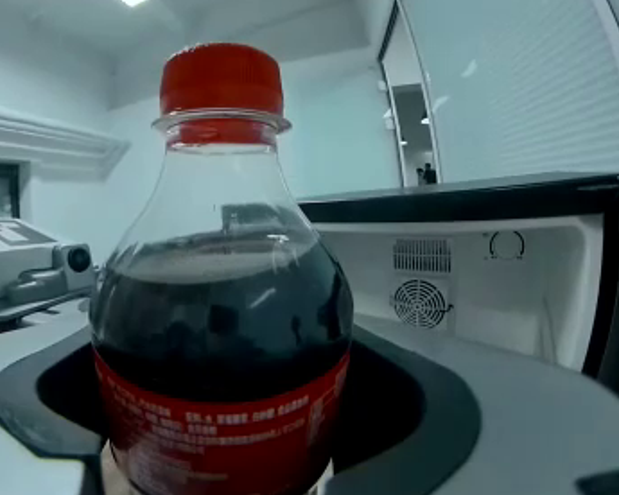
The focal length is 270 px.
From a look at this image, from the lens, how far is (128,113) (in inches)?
89.39

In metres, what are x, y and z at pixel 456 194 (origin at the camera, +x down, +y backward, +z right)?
(-0.033, -0.195, 0.107)

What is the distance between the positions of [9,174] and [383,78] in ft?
11.66

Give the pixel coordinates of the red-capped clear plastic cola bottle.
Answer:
[219, 382]

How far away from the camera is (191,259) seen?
0.07 metres

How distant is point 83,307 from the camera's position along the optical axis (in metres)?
0.12

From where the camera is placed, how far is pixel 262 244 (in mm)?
73

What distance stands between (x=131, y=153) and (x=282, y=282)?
3.11m

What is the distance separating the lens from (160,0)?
4.904ft

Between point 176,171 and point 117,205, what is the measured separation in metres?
3.20

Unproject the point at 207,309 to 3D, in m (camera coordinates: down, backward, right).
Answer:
(0.016, -0.063, -0.024)

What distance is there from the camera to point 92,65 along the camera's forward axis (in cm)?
187.9

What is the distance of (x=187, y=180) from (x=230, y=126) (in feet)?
0.07

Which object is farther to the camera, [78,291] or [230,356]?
[78,291]

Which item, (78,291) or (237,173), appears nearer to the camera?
(237,173)

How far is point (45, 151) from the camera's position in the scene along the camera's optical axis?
165.3 cm

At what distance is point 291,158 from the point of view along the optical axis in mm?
2179

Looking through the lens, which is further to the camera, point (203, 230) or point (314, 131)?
point (314, 131)
